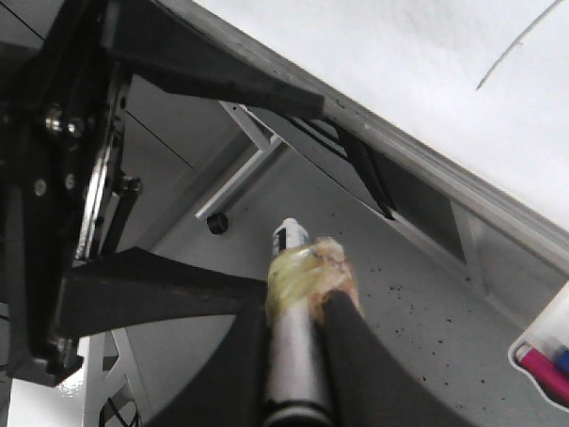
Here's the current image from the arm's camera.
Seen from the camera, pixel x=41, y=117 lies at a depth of 14.9 cm.
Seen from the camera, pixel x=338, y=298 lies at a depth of 10.8 cm.
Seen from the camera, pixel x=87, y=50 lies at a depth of 16.2 cm.
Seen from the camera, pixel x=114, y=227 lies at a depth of 17.7 cm.
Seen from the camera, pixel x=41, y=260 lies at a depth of 16.0 cm.
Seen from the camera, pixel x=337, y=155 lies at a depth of 58.8 cm.
